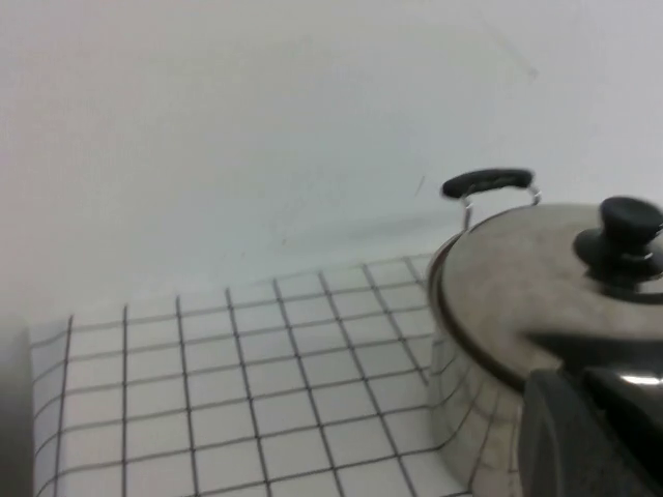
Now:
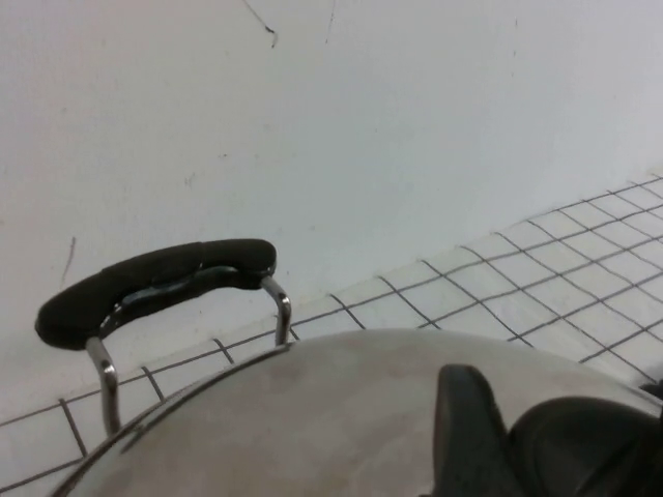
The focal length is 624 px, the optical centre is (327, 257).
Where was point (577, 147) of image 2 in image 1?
out of view
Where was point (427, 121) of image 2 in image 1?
[650, 96]
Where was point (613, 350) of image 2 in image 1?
out of view
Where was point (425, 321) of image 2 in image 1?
hidden
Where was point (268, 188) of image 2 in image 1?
[534, 134]
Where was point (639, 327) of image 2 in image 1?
out of view
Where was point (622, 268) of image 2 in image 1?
out of view
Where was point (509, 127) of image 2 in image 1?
out of view
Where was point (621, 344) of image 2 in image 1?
out of view
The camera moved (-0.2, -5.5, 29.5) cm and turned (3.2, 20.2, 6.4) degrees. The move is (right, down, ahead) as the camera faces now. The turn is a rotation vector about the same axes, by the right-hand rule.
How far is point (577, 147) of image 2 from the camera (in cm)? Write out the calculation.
Match in image 1: out of view, so can't triangulate
Depth by eye ≈ 60.5 cm
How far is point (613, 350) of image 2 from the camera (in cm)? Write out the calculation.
Match in image 1: out of view, so can't triangulate
Depth by eye ≈ 49.0 cm
